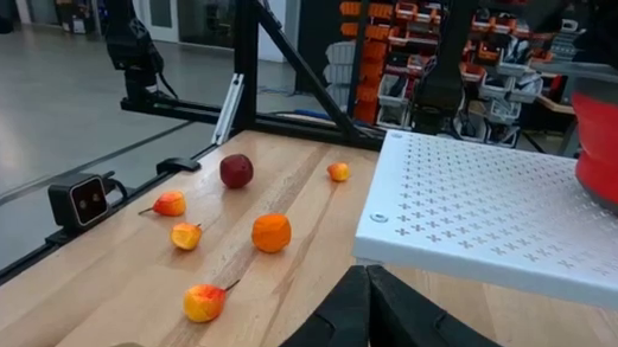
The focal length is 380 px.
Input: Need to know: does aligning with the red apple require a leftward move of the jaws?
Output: yes
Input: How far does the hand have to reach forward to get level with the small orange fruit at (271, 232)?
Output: The small orange fruit at (271, 232) is 10.5 in ahead.
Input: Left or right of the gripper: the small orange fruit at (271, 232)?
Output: Hmm, left.
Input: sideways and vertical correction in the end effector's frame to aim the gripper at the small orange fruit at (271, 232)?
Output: To center the small orange fruit at (271, 232) on the tool axis, the gripper moves 2.7 in to the left and 3.9 in down.
